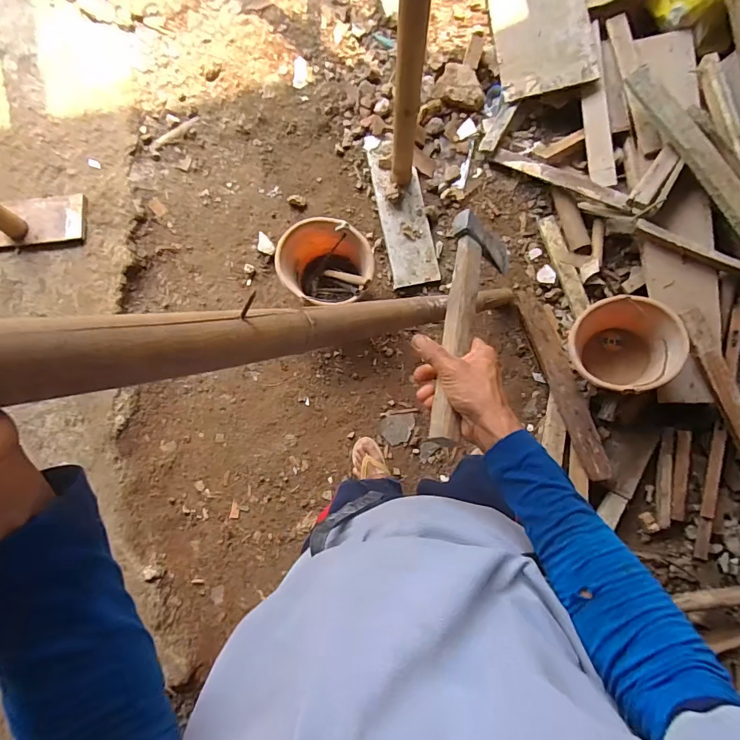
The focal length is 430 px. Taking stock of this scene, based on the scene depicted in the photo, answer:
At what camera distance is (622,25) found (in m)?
1.409

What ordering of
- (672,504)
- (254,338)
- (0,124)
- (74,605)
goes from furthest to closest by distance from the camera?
(0,124) → (672,504) → (254,338) → (74,605)

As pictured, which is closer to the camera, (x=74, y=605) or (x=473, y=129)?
(x=74, y=605)

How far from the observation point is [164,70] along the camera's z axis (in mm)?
1505

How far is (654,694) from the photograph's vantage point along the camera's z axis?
301 millimetres

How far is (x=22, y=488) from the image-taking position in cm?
22.1

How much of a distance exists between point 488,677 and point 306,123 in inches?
64.27

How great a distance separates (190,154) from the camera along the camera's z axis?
1.486 m

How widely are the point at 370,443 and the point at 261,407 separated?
1.210ft

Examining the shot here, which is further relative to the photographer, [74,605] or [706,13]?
[706,13]

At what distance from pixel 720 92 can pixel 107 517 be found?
2.244 m

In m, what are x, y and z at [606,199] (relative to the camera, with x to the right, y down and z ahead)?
(0.735, -0.529, 1.344)

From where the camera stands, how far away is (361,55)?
4.946 ft

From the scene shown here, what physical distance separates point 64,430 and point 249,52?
1396 millimetres

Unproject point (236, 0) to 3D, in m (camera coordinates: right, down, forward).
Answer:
(-0.478, -1.327, 1.556)

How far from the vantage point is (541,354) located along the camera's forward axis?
4.389 feet

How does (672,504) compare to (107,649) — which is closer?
(107,649)

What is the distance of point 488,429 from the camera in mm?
424

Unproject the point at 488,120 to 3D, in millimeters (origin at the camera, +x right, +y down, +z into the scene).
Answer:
(406, -857, 1491)

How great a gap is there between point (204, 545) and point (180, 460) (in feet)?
0.883

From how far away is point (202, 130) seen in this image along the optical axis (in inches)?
58.72

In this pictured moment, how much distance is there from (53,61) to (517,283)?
69.77 inches

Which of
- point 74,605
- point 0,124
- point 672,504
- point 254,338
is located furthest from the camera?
point 0,124
